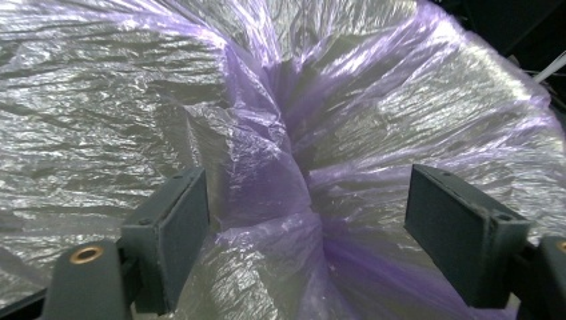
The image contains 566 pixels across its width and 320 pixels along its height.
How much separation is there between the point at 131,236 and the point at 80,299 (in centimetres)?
1.6

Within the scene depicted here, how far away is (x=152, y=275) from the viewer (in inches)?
2.60

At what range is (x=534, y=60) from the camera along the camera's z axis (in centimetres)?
150.7

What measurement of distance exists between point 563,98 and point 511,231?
2.110 metres

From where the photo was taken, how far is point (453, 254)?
77 mm

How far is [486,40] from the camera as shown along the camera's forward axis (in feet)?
4.826

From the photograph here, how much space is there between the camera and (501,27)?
4.530ft

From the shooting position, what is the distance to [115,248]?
0.063m

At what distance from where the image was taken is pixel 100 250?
62mm

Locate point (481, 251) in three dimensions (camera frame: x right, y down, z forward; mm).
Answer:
(46, 21, 67)

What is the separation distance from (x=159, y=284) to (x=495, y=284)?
7.8cm

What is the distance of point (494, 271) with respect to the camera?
0.066 metres

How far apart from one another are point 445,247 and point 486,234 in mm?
16

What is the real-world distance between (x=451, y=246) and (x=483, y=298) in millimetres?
14

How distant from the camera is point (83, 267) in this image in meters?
0.057

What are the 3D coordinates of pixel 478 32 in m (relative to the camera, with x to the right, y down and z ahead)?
(1.042, -0.678, 1.529)

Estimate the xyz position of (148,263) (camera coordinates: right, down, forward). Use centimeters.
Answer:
(-3.0, 2.3, 6.5)
